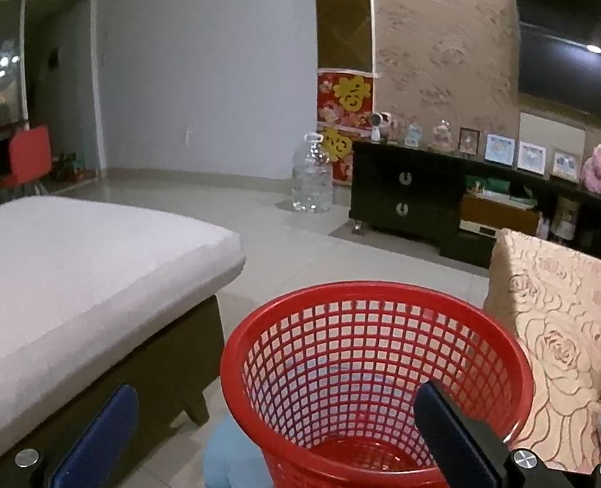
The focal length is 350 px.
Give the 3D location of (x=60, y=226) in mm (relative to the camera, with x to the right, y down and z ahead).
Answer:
(-426, -44, 524)

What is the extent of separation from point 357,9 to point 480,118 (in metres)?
0.888

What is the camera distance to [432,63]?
1601 mm

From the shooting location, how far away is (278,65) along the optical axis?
2.021 metres

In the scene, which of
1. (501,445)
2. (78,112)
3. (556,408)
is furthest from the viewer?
(78,112)

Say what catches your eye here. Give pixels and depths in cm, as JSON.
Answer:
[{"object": "small blue stool", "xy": [240, 487], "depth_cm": 28.2}]

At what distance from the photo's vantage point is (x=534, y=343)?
32.0 centimetres

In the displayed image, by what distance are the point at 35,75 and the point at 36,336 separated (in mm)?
5105

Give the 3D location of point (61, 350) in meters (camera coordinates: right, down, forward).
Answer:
(-0.238, 0.100, 0.280)

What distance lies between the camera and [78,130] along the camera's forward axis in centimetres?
322.1

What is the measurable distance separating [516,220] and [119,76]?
328.5cm

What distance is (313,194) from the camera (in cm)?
195.9

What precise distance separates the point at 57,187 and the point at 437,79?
11.620 ft

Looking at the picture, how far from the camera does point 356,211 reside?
1621 millimetres

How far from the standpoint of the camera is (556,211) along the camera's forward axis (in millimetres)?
1304

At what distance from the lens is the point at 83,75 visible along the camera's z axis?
289.3 cm

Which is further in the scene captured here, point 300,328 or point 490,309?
point 490,309

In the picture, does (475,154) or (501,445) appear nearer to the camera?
(501,445)
